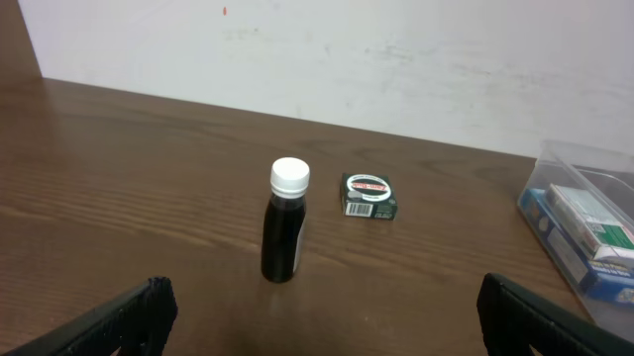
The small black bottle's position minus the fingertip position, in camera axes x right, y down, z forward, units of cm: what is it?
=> (-2.6, -0.2, 16.3)
